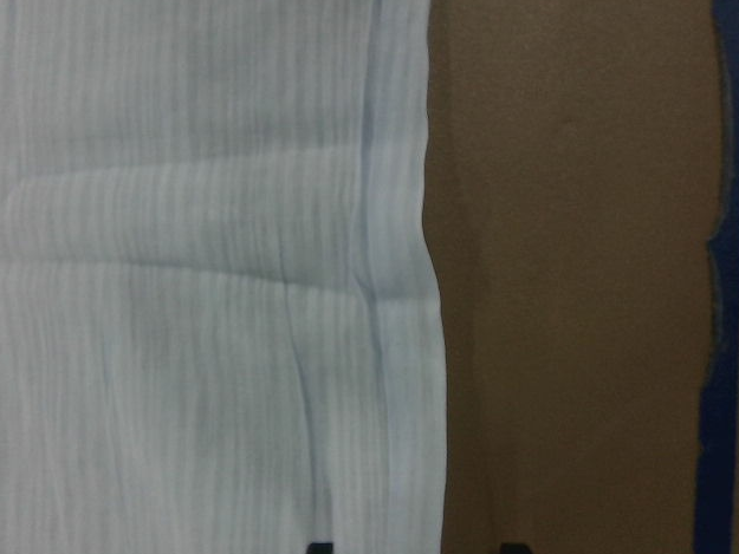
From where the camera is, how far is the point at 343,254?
158 millimetres

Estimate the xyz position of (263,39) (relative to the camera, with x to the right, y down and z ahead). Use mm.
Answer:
(-32, -71, 163)

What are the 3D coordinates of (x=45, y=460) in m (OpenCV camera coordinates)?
(-0.100, 0.057, 0.168)

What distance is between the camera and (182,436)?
16.3 cm

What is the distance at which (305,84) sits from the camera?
161mm

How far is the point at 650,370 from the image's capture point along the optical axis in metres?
0.150

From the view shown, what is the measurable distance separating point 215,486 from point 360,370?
0.182 ft

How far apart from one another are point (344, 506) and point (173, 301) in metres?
0.079

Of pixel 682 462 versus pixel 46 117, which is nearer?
pixel 682 462

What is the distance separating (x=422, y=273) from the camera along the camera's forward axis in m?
0.152

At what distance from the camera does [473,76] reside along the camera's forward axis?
0.516 feet

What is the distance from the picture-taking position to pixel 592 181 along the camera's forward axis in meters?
0.153

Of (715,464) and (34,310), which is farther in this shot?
(34,310)

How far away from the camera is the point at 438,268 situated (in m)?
0.157

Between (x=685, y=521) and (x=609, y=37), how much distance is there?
0.445 ft

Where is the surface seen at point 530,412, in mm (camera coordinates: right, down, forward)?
(45, 38, 153)

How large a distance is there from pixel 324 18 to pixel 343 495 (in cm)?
14.0

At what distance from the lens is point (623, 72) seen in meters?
0.153

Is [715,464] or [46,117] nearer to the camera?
[715,464]

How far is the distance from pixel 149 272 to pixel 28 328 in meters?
0.043

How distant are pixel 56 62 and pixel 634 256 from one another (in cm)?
18.3
